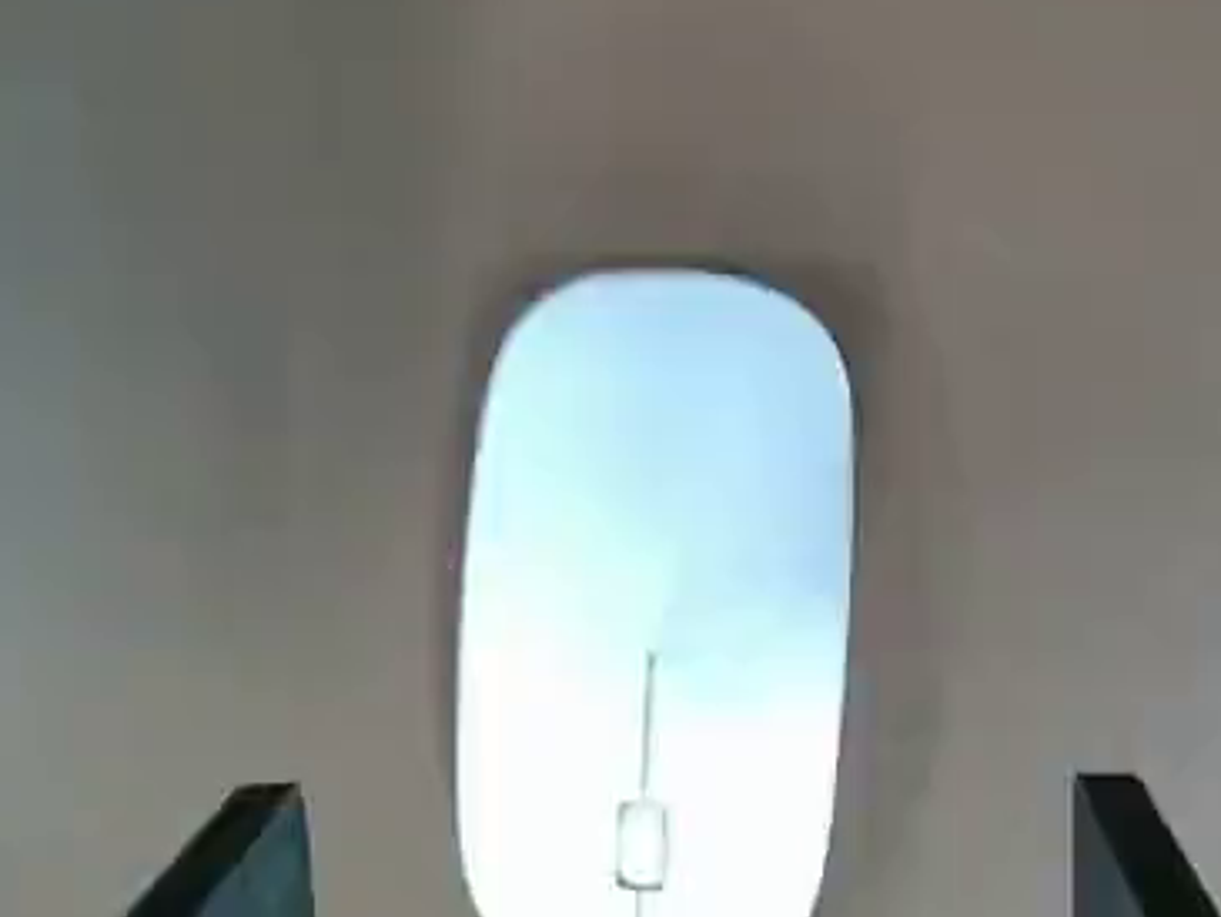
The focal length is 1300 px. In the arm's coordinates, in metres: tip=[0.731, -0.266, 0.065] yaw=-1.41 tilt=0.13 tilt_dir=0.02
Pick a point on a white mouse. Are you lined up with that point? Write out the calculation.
White mouse: pixel (660, 617)
Spot straight below the gripper: (714, 692)
Gap right in the picture ≈ -0.008 m
Gap up in the picture ≈ 0.012 m
Picture right, in the arm's axes = (cos(yaw), sin(yaw)) = (cos(-1.41), sin(-1.41)) = (0.160, -0.987)
Picture up, in the arm's axes = (-sin(yaw), cos(yaw)) = (0.987, 0.160)
Move = gap right × picture right + gap up × picture up = -0.008 × (0.160, -0.987) + 0.012 × (0.987, 0.160) = (0.011, 0.010) m
Goal = tip + move = (0.731, -0.266) + (0.011, 0.010) = (0.742, -0.256) m
Distance to move = √(0.011² + 0.010²) = 0.015 m
Lined up (within 0.02 m)? 0.015 < 0.02, so yes
